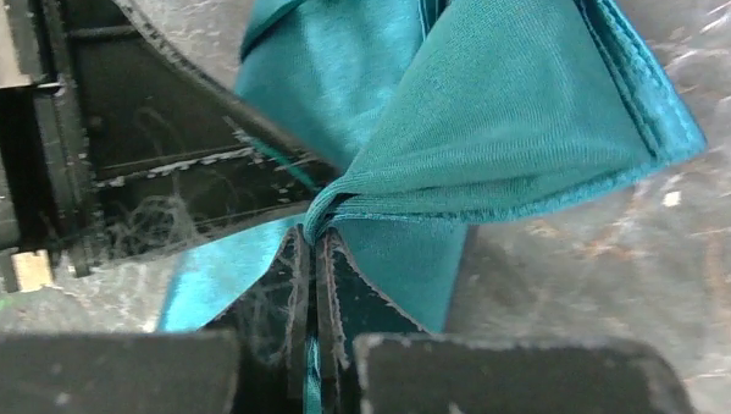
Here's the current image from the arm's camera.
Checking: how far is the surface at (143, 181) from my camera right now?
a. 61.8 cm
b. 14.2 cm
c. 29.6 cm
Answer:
b.
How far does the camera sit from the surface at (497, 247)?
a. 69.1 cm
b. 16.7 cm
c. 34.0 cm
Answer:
b.
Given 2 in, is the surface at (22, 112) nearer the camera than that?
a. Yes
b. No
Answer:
b.
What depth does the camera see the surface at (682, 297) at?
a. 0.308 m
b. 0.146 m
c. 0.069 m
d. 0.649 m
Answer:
b.
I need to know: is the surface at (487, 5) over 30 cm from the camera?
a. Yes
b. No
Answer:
b.
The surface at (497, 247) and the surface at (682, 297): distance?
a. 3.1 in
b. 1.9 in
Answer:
b.
